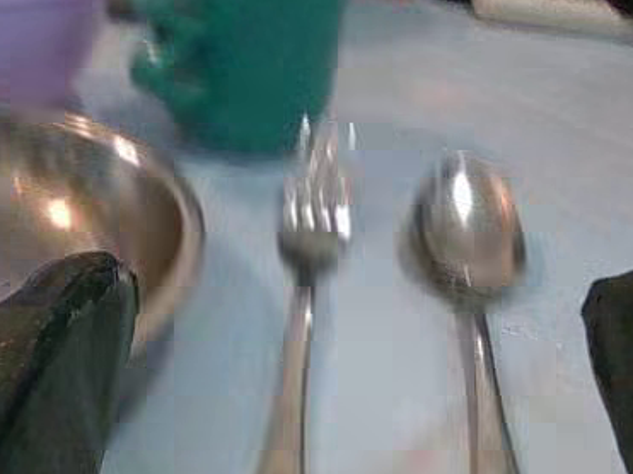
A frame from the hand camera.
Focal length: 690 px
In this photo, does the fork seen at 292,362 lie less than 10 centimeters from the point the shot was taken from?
No
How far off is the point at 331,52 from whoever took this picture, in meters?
0.271 meters
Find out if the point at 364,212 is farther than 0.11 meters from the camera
Yes
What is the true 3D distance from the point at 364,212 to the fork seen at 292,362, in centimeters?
9.1 centimeters
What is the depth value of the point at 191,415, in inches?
6.3 inches
